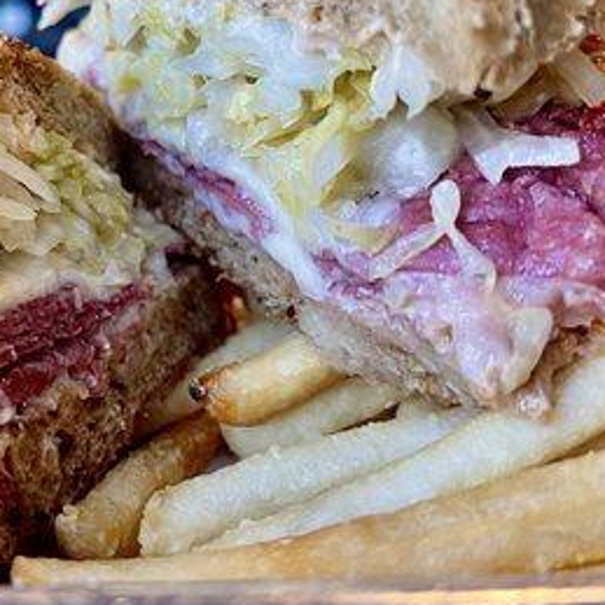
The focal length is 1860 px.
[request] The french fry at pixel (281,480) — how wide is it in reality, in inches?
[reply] That'd be about 0.4in.
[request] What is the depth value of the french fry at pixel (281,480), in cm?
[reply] It's roughly 28.7cm from the lens.
